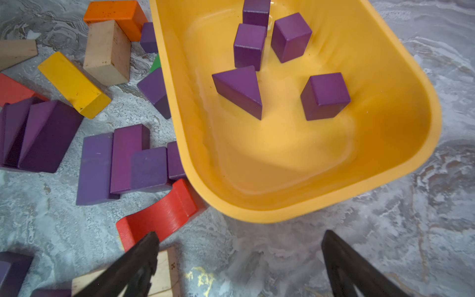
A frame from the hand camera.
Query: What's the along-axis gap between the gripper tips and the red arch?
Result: 3.7 centimetres.
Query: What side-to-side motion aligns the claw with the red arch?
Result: Left 6.7 centimetres.
